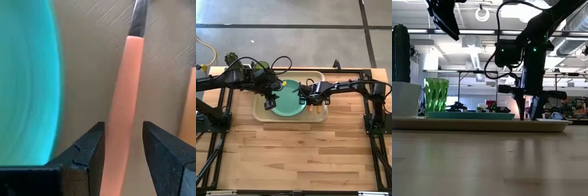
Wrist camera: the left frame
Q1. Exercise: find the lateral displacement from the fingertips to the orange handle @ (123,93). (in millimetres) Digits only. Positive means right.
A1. -1

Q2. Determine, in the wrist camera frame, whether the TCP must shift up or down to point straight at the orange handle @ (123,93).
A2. up

